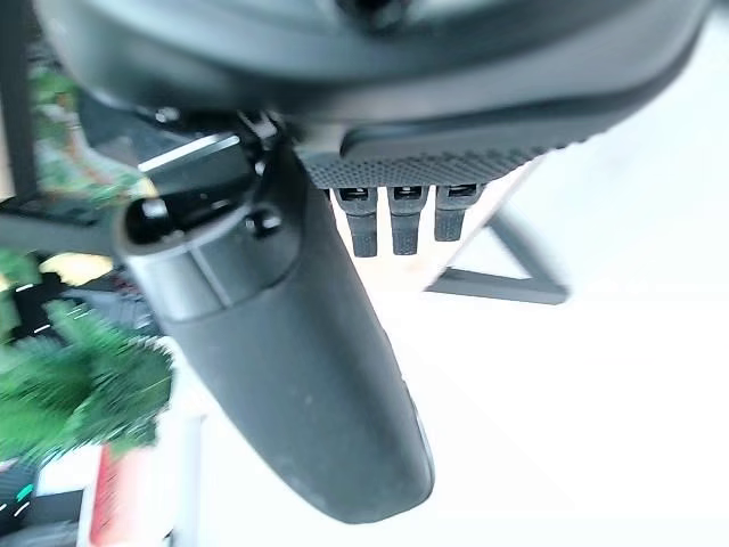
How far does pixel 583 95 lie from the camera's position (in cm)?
5.0

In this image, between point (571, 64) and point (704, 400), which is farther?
point (704, 400)

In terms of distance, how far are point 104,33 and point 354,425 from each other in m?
0.085

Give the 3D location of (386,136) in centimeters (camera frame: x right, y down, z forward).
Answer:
(0.4, -2.6, 5.9)

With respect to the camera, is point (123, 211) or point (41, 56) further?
point (41, 56)

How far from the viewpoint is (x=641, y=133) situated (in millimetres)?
503

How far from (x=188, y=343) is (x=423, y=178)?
60 mm

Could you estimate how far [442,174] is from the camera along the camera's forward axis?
2.98 inches

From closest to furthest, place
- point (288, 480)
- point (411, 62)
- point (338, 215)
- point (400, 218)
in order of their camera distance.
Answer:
point (411, 62) < point (288, 480) < point (400, 218) < point (338, 215)

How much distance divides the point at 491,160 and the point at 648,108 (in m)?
0.633

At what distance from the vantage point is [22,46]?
6.99 inches

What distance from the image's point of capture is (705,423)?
420mm

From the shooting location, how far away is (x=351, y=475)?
0.092 meters

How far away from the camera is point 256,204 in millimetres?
58

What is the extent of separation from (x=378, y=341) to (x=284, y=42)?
0.065m

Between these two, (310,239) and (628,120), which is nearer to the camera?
(310,239)

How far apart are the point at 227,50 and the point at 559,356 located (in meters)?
0.658

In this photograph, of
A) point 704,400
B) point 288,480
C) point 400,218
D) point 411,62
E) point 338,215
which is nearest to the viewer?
point 411,62

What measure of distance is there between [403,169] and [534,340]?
0.634 m

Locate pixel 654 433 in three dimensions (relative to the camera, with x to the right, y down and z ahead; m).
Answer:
(0.400, 0.197, 0.463)

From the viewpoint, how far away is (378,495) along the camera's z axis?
0.098m

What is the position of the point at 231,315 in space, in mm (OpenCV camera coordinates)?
(-24, 5, 63)

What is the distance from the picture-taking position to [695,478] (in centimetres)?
42.2
